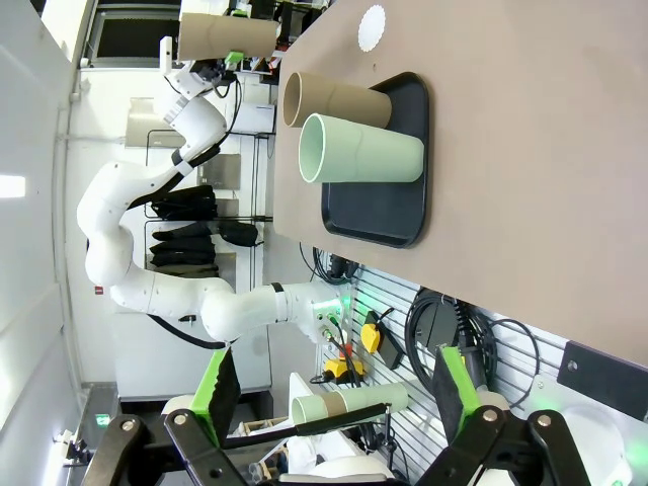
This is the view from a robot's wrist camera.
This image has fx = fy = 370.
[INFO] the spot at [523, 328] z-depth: 0.49 m
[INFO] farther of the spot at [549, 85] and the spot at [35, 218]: The spot at [35, 218]
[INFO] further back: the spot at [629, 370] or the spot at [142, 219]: The spot at [142, 219]
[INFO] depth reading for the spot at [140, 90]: 3.62 m
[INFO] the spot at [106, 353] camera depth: 3.81 m
